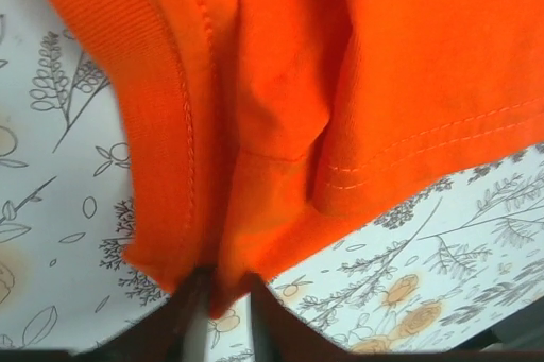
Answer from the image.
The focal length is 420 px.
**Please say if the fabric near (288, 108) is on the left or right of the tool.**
right

